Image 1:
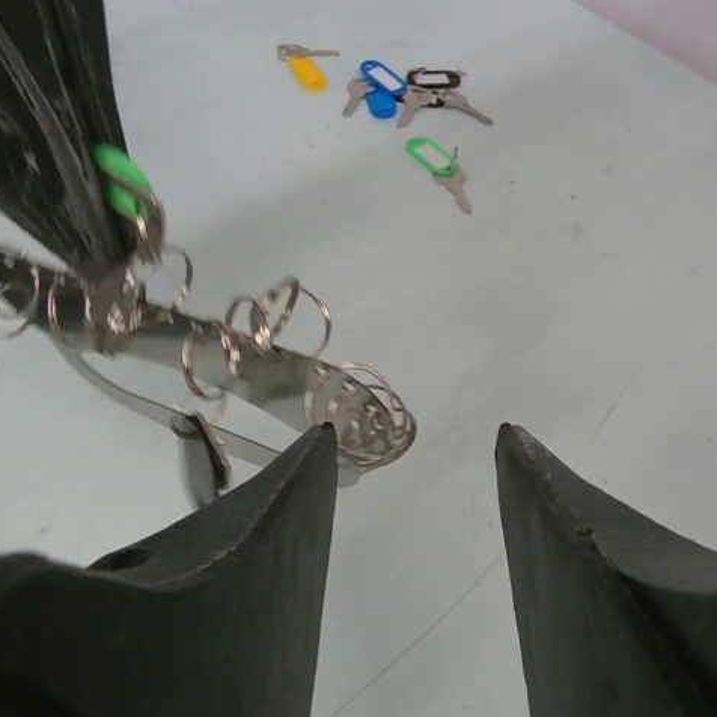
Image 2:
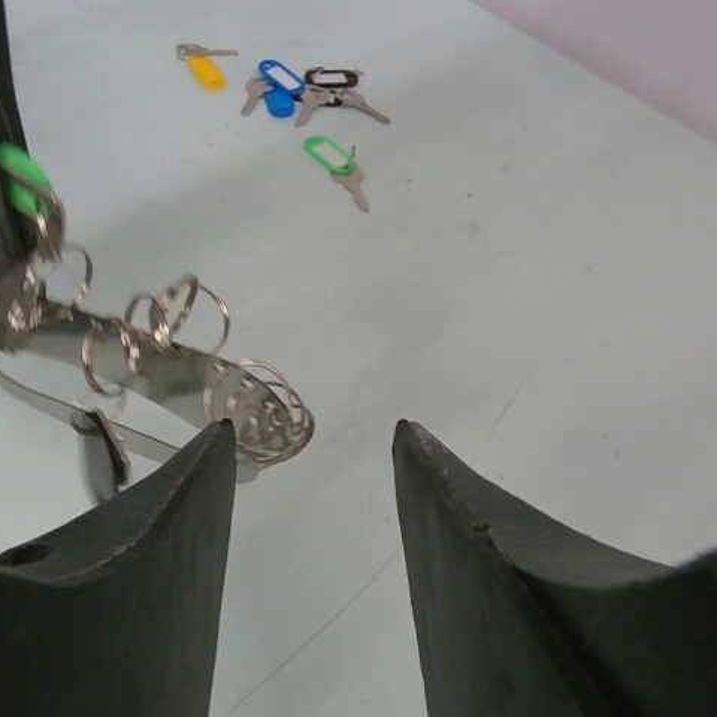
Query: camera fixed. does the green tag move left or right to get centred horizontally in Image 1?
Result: Right
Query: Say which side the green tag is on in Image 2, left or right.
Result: Left
